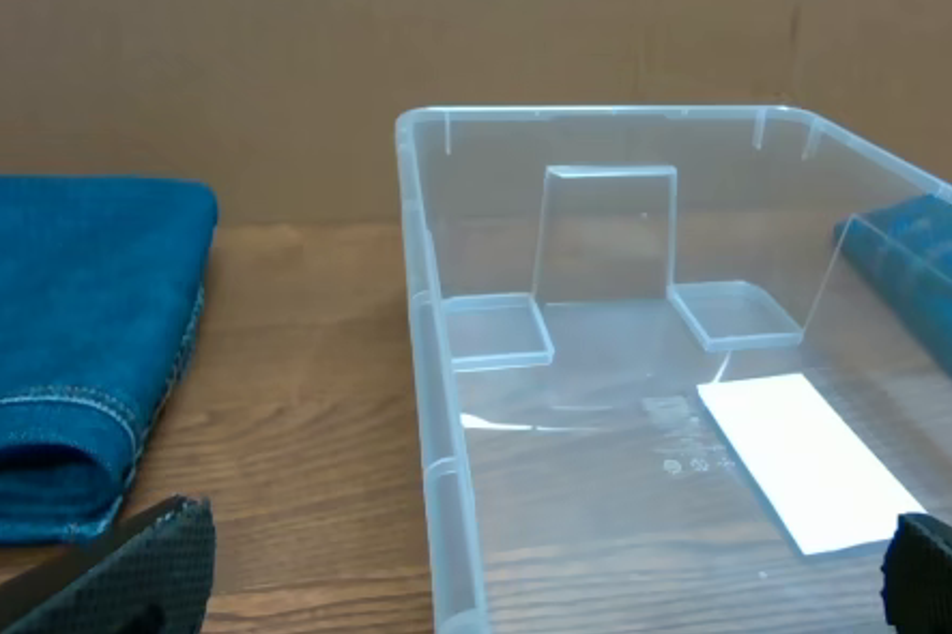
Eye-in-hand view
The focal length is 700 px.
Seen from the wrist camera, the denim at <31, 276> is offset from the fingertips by two hundred eighty-seven millimetres to the left.
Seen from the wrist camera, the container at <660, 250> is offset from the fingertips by seventy-eight millimetres to the right.
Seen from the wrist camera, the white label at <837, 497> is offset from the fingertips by one hundred forty-two millimetres to the right.
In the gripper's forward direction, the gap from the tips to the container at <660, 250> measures three hundred seventy-nine millimetres.
